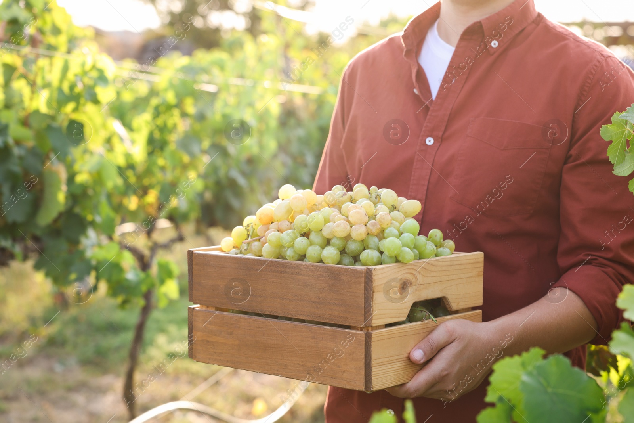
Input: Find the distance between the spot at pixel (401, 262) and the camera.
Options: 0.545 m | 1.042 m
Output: 1.042 m
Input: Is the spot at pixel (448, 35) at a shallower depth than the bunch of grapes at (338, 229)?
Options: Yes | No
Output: No
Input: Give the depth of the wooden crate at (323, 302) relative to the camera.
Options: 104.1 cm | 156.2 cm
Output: 104.1 cm
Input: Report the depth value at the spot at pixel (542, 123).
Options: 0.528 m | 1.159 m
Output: 1.159 m
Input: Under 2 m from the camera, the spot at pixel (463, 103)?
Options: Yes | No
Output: Yes
